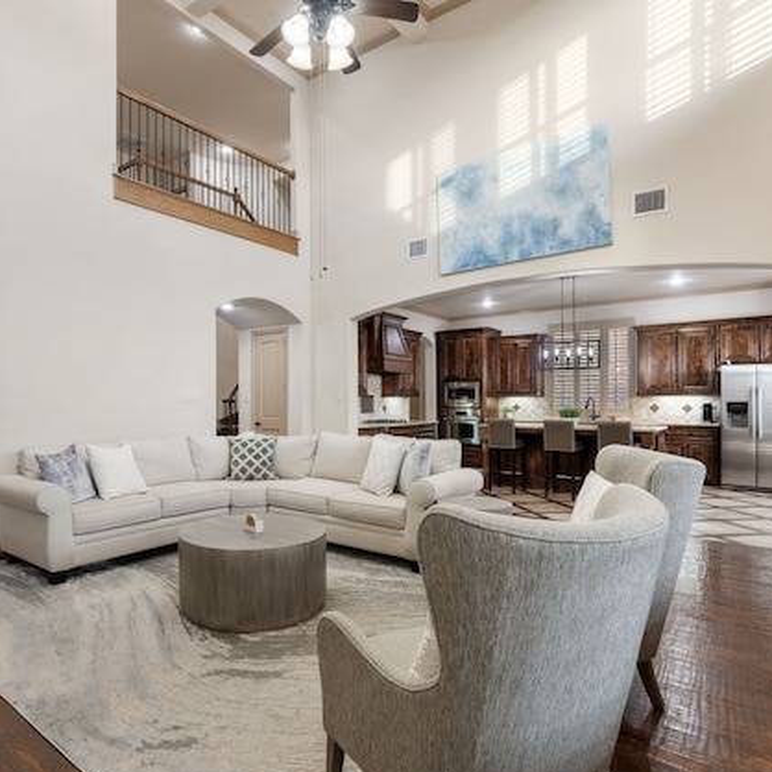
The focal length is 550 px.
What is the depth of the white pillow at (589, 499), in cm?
186.5
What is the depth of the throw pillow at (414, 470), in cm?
417.2
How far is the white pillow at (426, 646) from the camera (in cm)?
125.2
